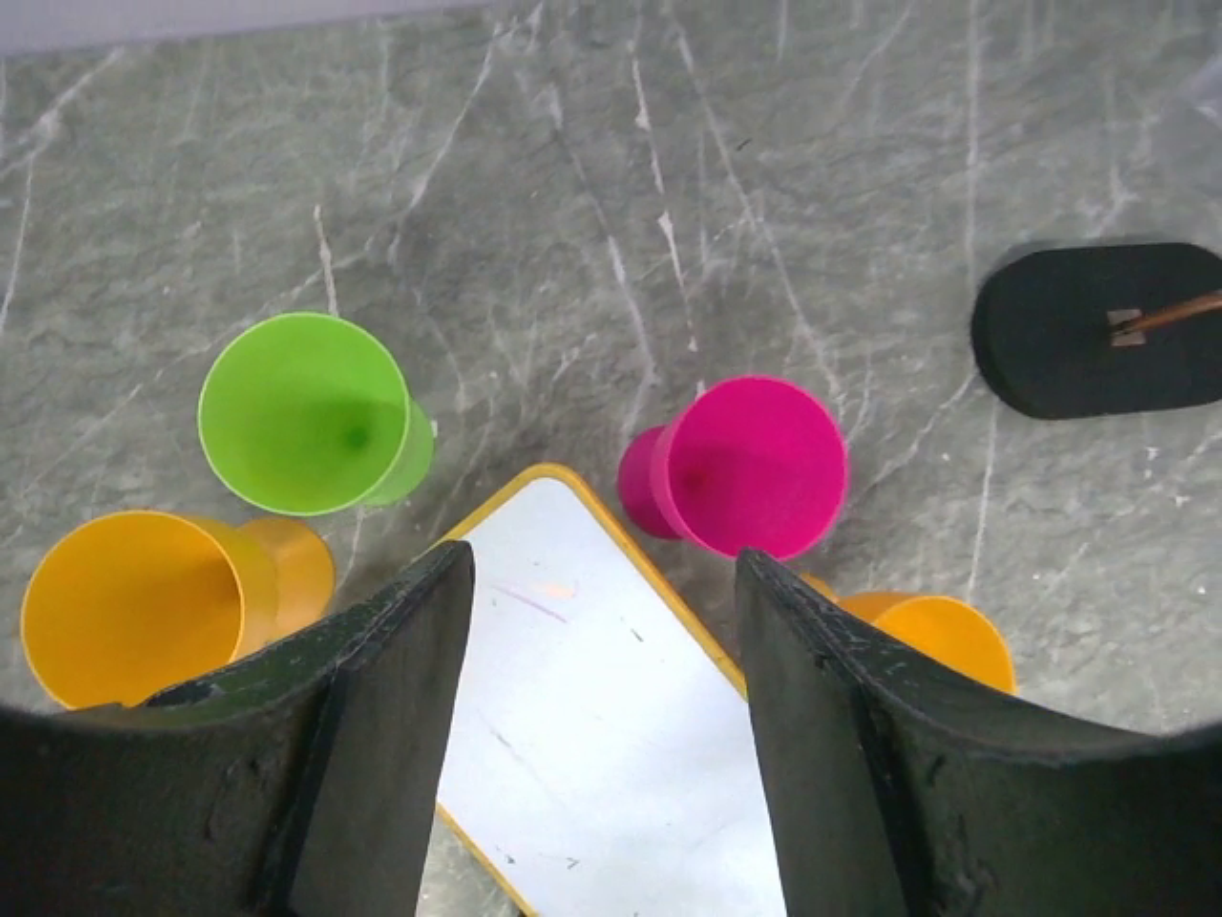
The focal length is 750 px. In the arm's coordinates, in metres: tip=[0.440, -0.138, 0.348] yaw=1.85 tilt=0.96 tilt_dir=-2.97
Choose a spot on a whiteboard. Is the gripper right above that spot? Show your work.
Whiteboard: at (600, 774)
Where the gripper would land: (548, 539)
Gap right in the image ~ 0.031 m
Gap up in the image ~ -0.123 m
Image right, in the arm's axes = (cos(yaw), sin(yaw)) = (cos(1.85), sin(1.85)) = (-0.276, 0.961)
Image up, in the arm's axes = (-sin(yaw), cos(yaw)) = (-0.961, -0.276)
Move = gap right * image right + gap up * image up = 0.031 * (-0.276, 0.961) + (-0.123) * (-0.961, -0.276) = (0.110, 0.064) m
Goal = tip + move = (0.440, -0.138) + (0.110, 0.064) = (0.550, -0.074) m
Length of the move = sqrt(0.110**2 + 0.064**2) = 0.127 m
Lined up (within 0.02 m)? 0.127 >= 0.02, so no
